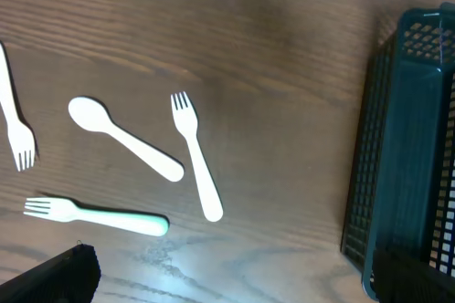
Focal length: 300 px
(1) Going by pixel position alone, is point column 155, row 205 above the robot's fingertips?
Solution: Yes.
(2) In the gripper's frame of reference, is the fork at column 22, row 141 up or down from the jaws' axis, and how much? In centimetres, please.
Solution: It's 6.4 centimetres down in the gripper's frame.
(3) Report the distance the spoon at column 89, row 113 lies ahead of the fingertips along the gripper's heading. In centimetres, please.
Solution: Still 26.7 centimetres.
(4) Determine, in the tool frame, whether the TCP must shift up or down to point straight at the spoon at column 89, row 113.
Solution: Shift down.
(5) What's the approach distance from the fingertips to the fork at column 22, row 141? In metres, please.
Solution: That'd be 0.246 metres.
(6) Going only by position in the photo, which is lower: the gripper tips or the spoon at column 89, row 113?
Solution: The gripper tips are lower in the photo.
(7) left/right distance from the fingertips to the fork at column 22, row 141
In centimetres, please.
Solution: Should be 24.6 centimetres left.
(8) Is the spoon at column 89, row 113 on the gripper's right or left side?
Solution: The spoon at column 89, row 113? left.
